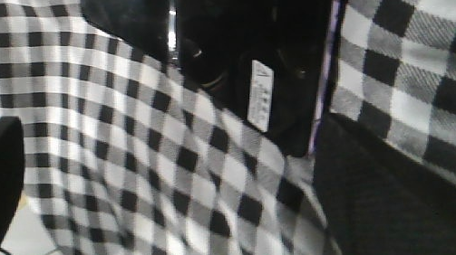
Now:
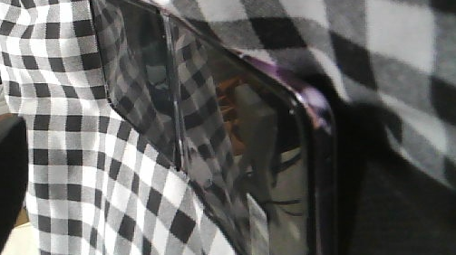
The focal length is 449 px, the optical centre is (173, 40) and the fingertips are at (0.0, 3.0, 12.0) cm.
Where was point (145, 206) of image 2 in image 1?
[124, 94]
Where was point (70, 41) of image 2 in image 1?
out of view
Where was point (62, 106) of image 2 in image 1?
[22, 24]
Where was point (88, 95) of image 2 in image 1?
[47, 13]
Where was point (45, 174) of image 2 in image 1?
[9, 85]
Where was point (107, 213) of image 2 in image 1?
[83, 108]
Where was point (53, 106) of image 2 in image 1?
[12, 24]
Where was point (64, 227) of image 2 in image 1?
[30, 130]
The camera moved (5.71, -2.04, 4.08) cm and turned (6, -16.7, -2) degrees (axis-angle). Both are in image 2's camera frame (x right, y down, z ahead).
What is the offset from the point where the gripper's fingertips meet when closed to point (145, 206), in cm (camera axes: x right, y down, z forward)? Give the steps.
Match in image 1: (124, 94)
Lens distortion: small
With the camera's turn undone = (124, 94) rotated by (-6, 16.7, 2) degrees = (254, 144)
Disparity in x = 254 − 145 = 109 px
Pixels from centre = 254 − 173 = 81 px
Depth = (focal length × move right − pixels from centre × move ahead) / disparity = (449 × 5.71 − 81 × 4.08) / 109 = (2563.79 − 330.48) / 109 = 2233.31 / 109 = 20.5 cm
Right of the camera = (x − centre x) × depth / focal length = (145 − 173) × 20.5 / 449 = -1.3 cm
Down from the camera = (y − centre y) × depth / focal length = (206 − 40) × 20.5 / 449 = 7.6 cm
From the fingertips = (right, down, depth) − fingertips = (-1.3, 7.6, 20.5) − (0.0, 3.0, 12.0) = (-1.3, 4.6, 8.5) cm
Between the fingers? no
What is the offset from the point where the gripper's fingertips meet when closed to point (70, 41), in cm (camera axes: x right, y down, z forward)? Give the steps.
Match in image 1: out of view, so can't triangulate
Estimated depth ≈ 24.9 cm
Right of the camera = (x − centre x) × depth / focal length = (70 − 173) × 24.9 / 449 = -5.7 cm
Down from the camera = (y − centre y) × depth / focal length = (41 − 40) × 24.9 / 449 = 0.1 cm
From the fingertips = (right, down, depth) − fingertips = (-5.7, 0.1, 24.9) − (0.0, 3.0, 12.0) = (-5.7, -2.9, 12.9) cm
Between the fingers? no
